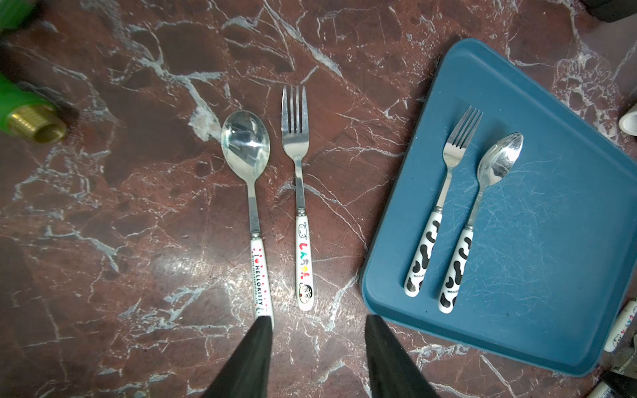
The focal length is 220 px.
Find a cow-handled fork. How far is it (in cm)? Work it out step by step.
Position in the image: (295, 126)
Opposite edges: (293, 87), (302, 309)
Span in the image = sqrt((302 - 293)**2 + (309 - 87)**2) = 222 px
Actual span ~ 18.2 cm
Depth = focal length * actual span / span in the image = 220 * 18.2 / 222 = 18.0 cm
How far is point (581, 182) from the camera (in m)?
0.275
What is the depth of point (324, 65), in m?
0.196
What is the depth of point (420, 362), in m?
0.249
